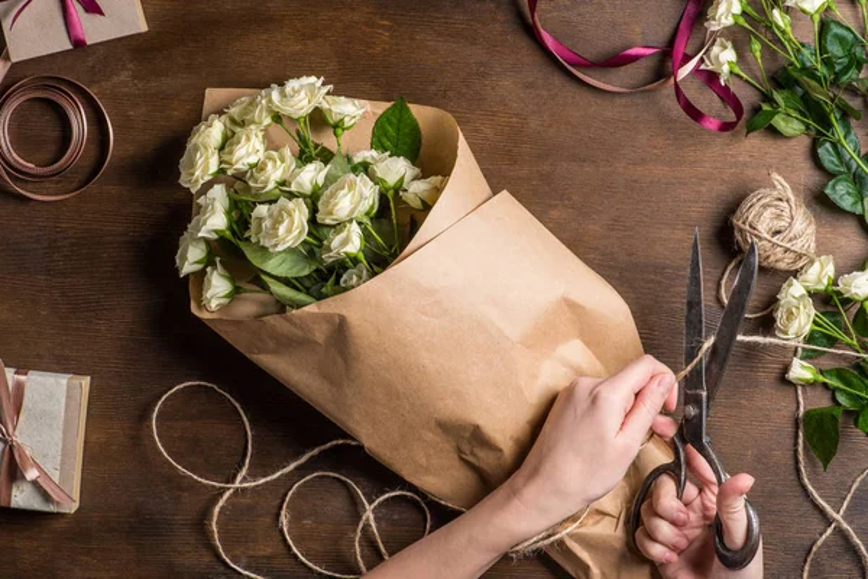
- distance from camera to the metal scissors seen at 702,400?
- roughly 91.9 centimetres
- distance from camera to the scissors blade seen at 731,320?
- roughly 91.2 centimetres
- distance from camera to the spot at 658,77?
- roughly 107.0 centimetres
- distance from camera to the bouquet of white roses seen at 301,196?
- roughly 95.4 centimetres
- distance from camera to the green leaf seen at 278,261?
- roughly 95.4 centimetres
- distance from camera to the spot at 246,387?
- roughly 107.8 centimetres
